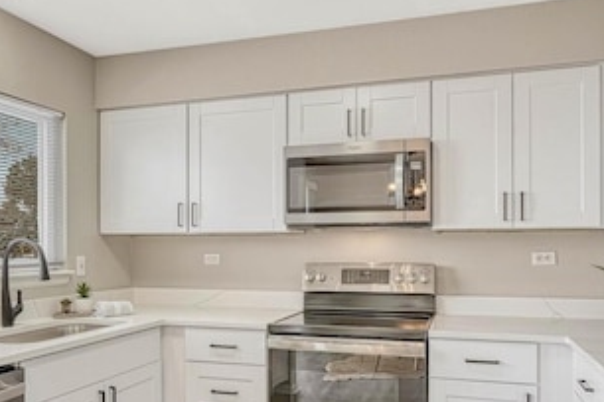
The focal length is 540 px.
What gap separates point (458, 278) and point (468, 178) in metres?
0.59

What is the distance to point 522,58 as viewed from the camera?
271 centimetres

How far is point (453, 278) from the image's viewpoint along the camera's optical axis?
302cm

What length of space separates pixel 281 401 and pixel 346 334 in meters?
0.49

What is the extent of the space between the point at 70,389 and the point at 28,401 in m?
0.23

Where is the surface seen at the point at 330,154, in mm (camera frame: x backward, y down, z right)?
(-2908, -233, 152)

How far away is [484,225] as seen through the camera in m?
2.75

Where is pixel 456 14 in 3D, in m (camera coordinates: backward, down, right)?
(-2.83, -0.92, 0.78)

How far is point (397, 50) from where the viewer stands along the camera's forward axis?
291 cm

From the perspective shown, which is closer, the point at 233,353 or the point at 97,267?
the point at 233,353

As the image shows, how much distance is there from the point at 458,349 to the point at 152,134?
2175 mm

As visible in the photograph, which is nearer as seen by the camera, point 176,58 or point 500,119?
point 500,119

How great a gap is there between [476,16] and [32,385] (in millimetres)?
2599

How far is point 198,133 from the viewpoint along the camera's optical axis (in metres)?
3.29

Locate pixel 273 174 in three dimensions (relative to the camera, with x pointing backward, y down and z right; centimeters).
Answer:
(-310, -14, -16)

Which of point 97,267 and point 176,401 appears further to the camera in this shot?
point 97,267

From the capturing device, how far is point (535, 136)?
2713 millimetres

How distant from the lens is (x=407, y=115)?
292cm

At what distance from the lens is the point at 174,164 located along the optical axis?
3325mm

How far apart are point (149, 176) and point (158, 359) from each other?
1150 mm

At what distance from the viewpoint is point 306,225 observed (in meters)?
2.97
